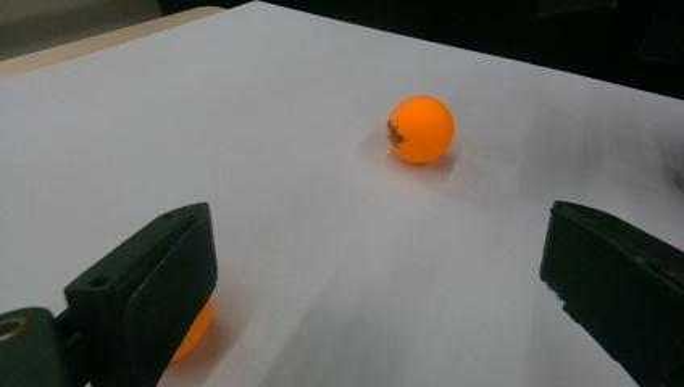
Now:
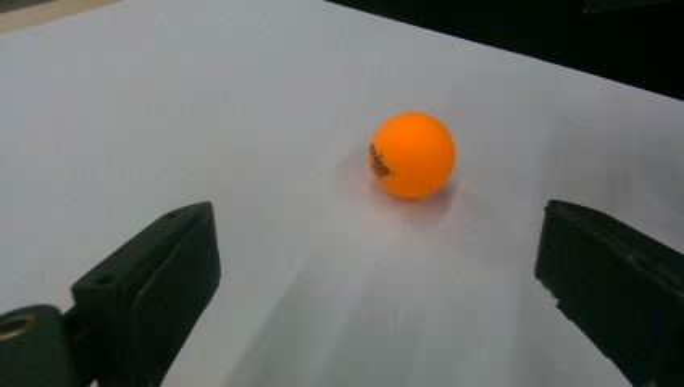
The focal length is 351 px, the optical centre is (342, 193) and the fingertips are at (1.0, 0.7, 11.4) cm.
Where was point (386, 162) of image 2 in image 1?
[400, 131]
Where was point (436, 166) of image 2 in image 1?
[440, 135]
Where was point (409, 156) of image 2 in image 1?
[418, 126]
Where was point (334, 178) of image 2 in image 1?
[359, 151]
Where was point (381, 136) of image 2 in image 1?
[396, 112]
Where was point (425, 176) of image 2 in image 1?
[431, 143]
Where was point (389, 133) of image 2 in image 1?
[403, 109]
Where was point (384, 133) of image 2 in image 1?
[399, 110]
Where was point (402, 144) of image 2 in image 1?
[413, 117]
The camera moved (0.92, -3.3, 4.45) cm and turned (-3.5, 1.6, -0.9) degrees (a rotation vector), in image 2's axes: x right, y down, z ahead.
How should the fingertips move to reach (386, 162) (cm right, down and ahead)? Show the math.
In image 1: (400, 131)
Lens distortion: small
Corrected for the turn = (400, 131) rotated by (3.5, -1.6, 0.9) degrees = (392, 110)
Disparity in y = 110 - 162 = -52 px
Pixels from centre = 110 - 193 = -83 px
Depth = (focal length * move down - pixels from centre * move ahead) / disparity = (351 * (-3.3) - (-83) * 4.45) / (-52) = (-1158.3 - (-369.35)) / (-52) = -788.95 / (-52) = 15.2 cm
Right of the camera = (x - centre x) * depth / focal length = (386 - 342) * 15.2 / 351 = 1.9 cm
Down from the camera = (y - centre y) * depth / focal length = (162 - 193) * 15.2 / 351 = -1.3 cm
From the fingertips = (right, down, depth) - fingertips = (1.9, -1.3, 15.2) - (1.0, 0.7, 11.4) = (0.9, -2.0, 3.8) cm
Would closing now pinch that exact spot? no
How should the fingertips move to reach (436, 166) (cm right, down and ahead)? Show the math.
In image 1: (440, 135)
Lens distortion: small
Corrected for the turn = (440, 135) rotated by (3.5, -1.6, 0.9) degrees = (432, 115)
Disparity in y = 115 - 166 = -51 px
Pixels from centre = 115 - 193 = -78 px
Depth = (focal length * move down - pixels from centre * move ahead) / disparity = (351 * (-3.3) - (-78) * 4.45) / (-51) = (-1158.3 - (-347.1)) / (-51) = -811.2 / (-51) = 15.9 cm
Right of the camera = (x - centre x) * depth / focal length = (436 - 342) * 15.9 / 351 = 4.3 cm
Down from the camera = (y - centre y) * depth / focal length = (166 - 193) * 15.9 / 351 = -1.2 cm
From the fingertips = (right, down, depth) - fingertips = (4.3, -1.2, 15.9) - (1.0, 0.7, 11.4) = (3.3, -1.9, 4.5) cm
Would closing now pinch that exact spot? no
